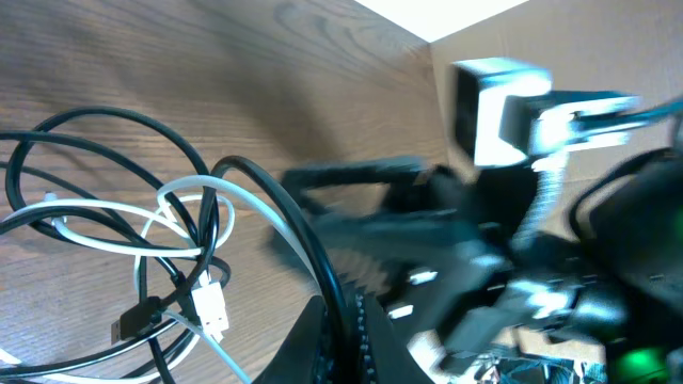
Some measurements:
Between the surface at x=544, y=109 and the surface at x=240, y=352, the nearer to the camera turns out to be the surface at x=544, y=109.
The camera sees the surface at x=19, y=314 at a depth of 237 millimeters.
The distance between the camera and the surface at x=625, y=210 comes out to 161 millimeters.
The depth at the surface at x=607, y=28 is 681 millimeters.
Of the two, the surface at x=453, y=53 and the surface at x=647, y=81, the farther is the surface at x=453, y=53.
A string stretched from the surface at x=625, y=210 to the surface at x=240, y=352 would measure 357 millimeters.
The distance separating the surface at x=647, y=81 and the surface at x=607, y=28 is roughly 130 millimeters.
